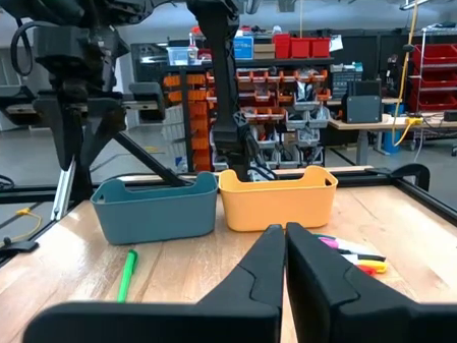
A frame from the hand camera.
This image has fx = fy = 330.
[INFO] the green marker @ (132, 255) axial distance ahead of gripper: 12.7 in.
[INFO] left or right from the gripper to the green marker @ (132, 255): Left.
